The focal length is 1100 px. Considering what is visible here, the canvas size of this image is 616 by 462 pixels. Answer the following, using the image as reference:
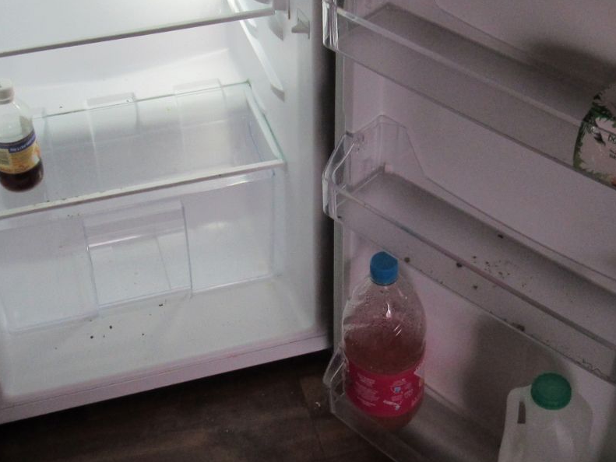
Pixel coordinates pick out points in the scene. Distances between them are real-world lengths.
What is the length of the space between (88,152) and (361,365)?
533 mm

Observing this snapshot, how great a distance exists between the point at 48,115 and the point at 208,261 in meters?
0.35

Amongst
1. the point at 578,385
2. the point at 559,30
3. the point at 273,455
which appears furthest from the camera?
the point at 273,455

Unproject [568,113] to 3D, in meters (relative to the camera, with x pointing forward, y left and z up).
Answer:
(1.06, -0.25, 0.11)

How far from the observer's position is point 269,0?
153 centimetres

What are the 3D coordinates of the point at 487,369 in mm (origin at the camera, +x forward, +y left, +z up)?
(1511, -247, -189)

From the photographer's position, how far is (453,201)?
1365 millimetres

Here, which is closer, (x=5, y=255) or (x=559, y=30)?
(x=559, y=30)

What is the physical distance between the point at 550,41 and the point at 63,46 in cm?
62

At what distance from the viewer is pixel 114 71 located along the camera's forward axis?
5.86 feet

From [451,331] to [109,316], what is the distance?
0.57 metres

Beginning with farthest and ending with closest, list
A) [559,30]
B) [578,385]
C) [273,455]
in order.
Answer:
[273,455] > [578,385] > [559,30]

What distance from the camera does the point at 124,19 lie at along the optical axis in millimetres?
1509

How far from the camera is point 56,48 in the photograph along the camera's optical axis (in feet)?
4.90

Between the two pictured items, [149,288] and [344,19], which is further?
[149,288]

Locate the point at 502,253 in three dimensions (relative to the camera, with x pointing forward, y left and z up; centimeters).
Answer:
(131, -23, -3)

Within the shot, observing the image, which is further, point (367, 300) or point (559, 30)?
point (367, 300)

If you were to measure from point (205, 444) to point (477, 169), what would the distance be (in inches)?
25.2

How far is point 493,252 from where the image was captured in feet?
4.30

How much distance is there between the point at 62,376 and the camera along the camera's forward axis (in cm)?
168

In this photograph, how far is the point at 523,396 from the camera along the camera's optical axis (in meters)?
1.42

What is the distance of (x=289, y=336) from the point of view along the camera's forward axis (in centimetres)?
173

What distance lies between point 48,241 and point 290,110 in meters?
0.43
